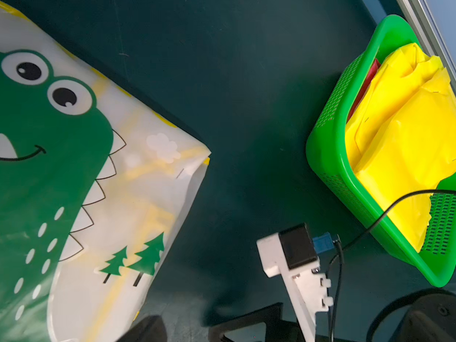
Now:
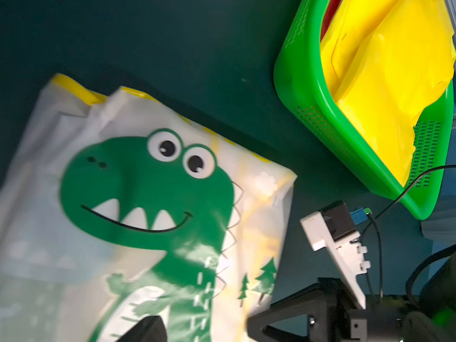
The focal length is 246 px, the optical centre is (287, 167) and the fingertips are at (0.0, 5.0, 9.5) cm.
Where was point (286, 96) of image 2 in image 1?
[316, 166]
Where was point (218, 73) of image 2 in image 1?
[262, 142]
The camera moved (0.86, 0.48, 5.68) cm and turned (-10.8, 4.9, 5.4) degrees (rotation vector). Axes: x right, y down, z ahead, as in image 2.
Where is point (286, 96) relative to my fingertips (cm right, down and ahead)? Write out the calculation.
In image 1: (316, 166)
Lens distortion: small, but non-square pixels can throw off triangulation
Depth by eye ≈ 27.1 cm
Right of the camera ≈ -0.1 cm
Down from the camera ≈ -7.3 cm
Offset = (right, down, depth) - fingertips = (-0.1, -7.3, 27.1) - (0.0, 5.0, 9.5) = (-0.1, -12.3, 17.6) cm
Would the fingertips close on that exact spot? no
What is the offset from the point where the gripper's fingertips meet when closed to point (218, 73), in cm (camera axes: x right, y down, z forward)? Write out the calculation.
In image 1: (262, 142)
Lens distortion: small, but non-square pixels can throw off triangulation
Depth by eye ≈ 24.9 cm
Right of the camera ≈ -7.0 cm
Down from the camera ≈ -9.0 cm
Offset = (right, down, depth) - fingertips = (-7.0, -9.0, 24.9) - (0.0, 5.0, 9.5) = (-7.0, -14.0, 15.4) cm
Would the fingertips close on that exact spot? no
